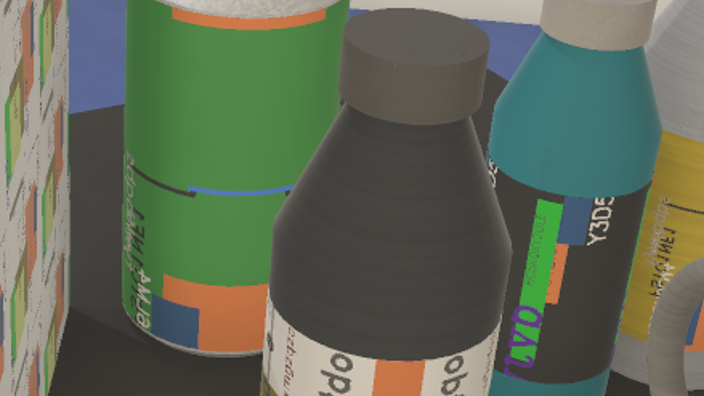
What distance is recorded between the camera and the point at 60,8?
16.56 inches

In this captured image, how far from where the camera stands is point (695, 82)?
43.8cm

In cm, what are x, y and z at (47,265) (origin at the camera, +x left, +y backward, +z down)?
(8.8, -42.6, 1.9)

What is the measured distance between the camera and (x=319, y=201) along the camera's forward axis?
0.316 metres

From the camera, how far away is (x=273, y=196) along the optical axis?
1.459 feet

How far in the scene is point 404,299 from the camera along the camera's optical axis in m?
0.311

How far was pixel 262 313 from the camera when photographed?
464 millimetres

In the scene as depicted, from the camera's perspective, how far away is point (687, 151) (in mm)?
446

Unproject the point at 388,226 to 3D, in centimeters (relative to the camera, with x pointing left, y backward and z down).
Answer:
(-0.7, -30.9, 0.6)

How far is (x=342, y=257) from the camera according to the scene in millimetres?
312

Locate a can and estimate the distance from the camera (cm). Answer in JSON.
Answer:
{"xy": [220, 122], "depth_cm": 42.9}
